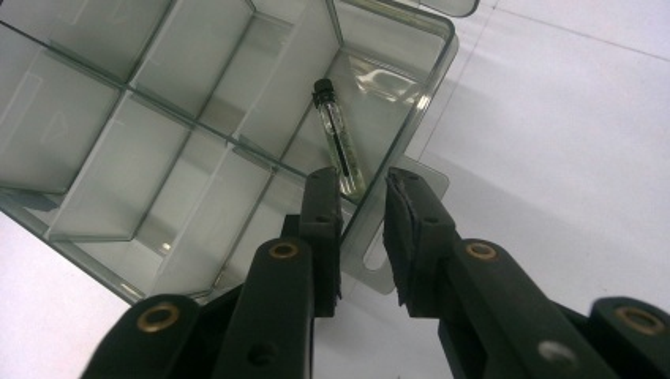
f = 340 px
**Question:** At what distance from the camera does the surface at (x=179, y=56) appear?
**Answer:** 13.9 cm

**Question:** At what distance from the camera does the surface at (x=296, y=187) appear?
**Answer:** 15.0 cm

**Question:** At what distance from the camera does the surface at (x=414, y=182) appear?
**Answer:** 8.8 cm

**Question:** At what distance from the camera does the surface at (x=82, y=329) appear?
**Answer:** 16.2 cm

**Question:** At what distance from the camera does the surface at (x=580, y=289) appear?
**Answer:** 12.5 cm

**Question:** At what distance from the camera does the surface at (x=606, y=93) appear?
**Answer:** 13.4 cm

